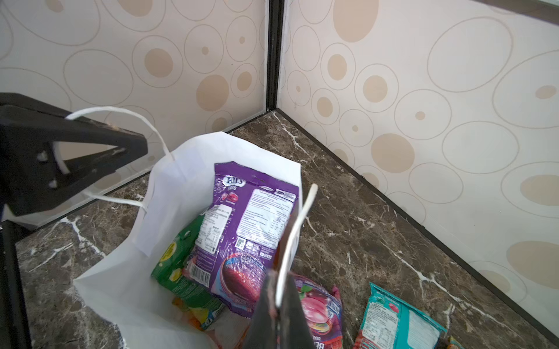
> Consider the gripped packet @ 247,216. Is the teal packet @ 396,326 to its right or its left in the image?
a) left b) right
b
> Would you say the gripped packet @ 247,216 is narrower than 180 millimeters?
a) No b) Yes
b
> In image coordinates, must the gripped packet @ 247,216 move up or down to reach the teal packet @ 396,326?
a) up b) down
b
